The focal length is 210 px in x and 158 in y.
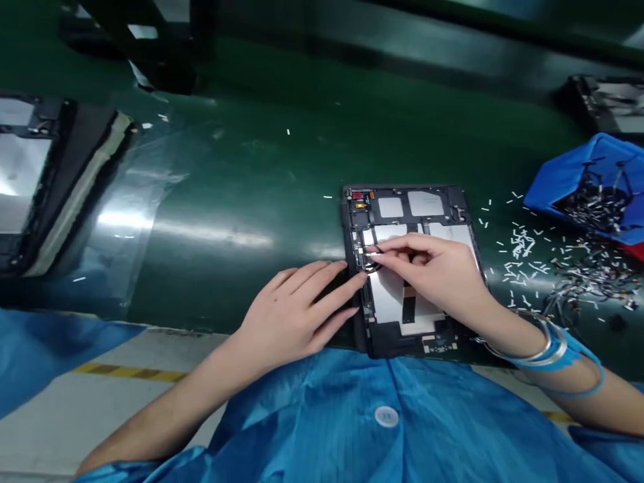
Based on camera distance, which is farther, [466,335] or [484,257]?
[484,257]

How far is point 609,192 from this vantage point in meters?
0.229

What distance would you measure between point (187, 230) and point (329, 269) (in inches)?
6.68

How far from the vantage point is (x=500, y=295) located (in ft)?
0.770

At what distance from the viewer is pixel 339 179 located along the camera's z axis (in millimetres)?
260

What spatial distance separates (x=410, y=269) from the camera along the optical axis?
0.579 ft

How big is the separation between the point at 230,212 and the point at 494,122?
0.428m

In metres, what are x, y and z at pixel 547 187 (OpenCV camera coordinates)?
(0.282, -0.091, 0.232)

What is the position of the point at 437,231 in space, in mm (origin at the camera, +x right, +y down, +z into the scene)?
(138, -17, 233)

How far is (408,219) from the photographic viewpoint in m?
0.233

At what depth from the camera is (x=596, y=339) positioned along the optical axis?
0.229m

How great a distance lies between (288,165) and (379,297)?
23.3cm

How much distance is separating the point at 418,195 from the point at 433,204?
2.3 centimetres

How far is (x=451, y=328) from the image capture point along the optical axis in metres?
0.210

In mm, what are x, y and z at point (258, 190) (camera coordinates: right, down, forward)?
(-73, -81, 255)

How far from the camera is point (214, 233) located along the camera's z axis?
245 mm

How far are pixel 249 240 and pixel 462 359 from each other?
0.292m

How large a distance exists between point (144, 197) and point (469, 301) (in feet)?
1.165

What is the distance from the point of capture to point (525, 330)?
0.157 meters
